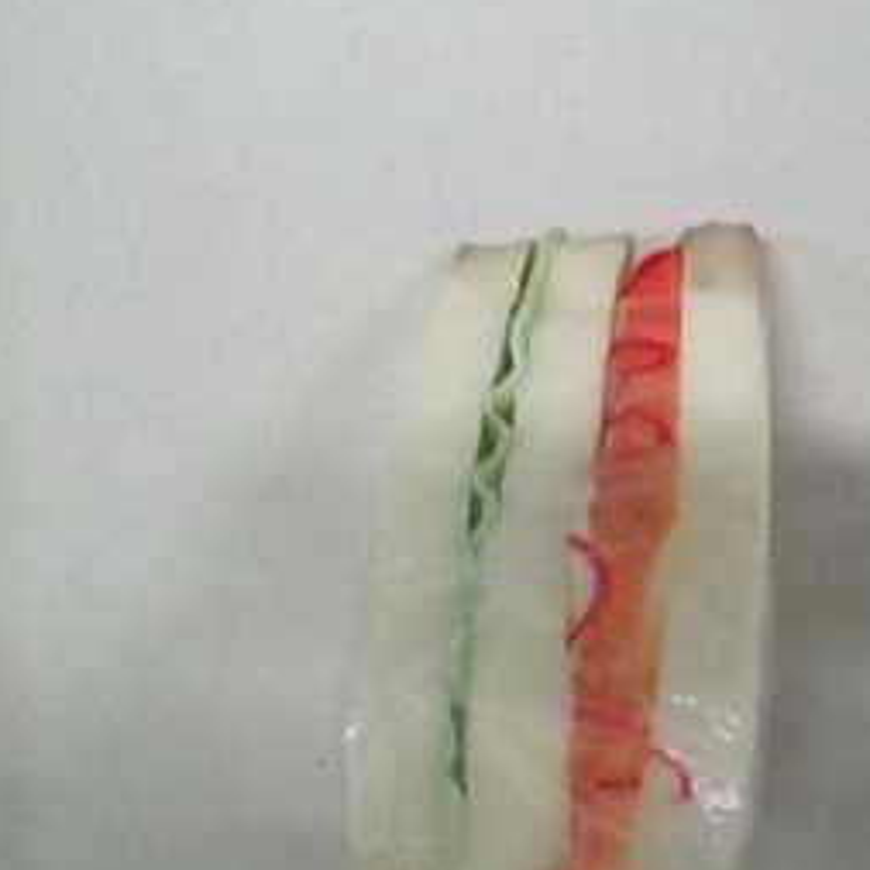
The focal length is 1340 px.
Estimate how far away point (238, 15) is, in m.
0.201
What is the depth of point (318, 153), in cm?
20.5
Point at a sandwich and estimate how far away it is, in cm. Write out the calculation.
Position in the image: (562, 737)
Edges: (345, 779), (754, 801)
Span in the image = √((754 - 345)² + (801 - 779)²) = 410 px
Actual span ≈ 4.8 cm
Distance from the camera = focal length · actual span / span in the image = 1340 · 4.8 / 410 = 15.7 cm
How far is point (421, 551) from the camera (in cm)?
16.4
